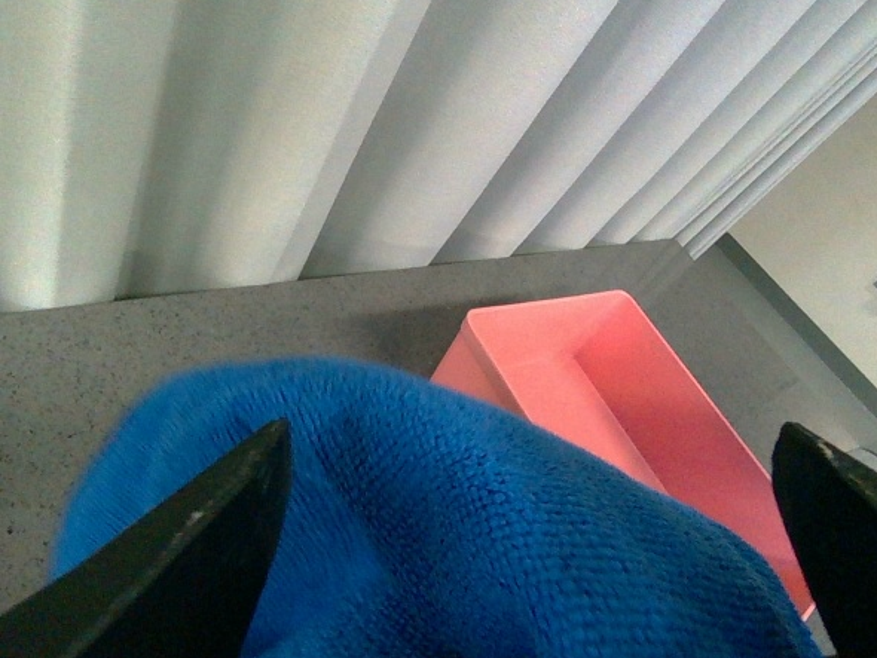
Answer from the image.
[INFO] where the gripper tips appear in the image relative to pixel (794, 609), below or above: above
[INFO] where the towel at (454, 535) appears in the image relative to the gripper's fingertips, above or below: below
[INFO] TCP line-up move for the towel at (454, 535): 1.3 cm to the left and 1.5 cm down
